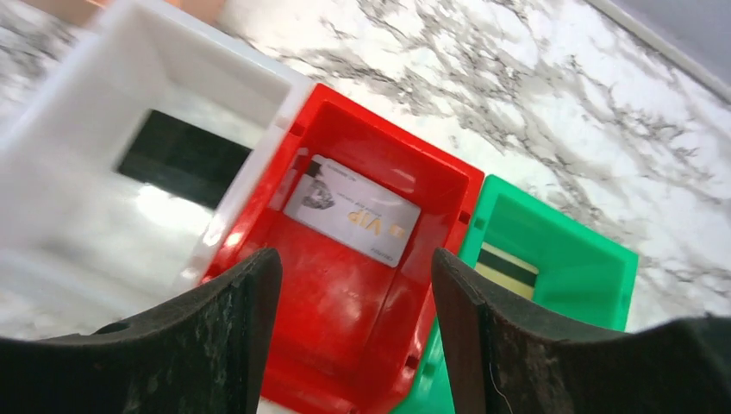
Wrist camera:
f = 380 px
Question: remaining gripper advance to the white card?
Answer: ~10.1 centimetres

Question: How far do the arm's fingertips sit from the red tray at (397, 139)?
Answer: ~10.0 centimetres

Question: Is the white card left or right of the gripper, and by how much?
Answer: left by 0.6 centimetres

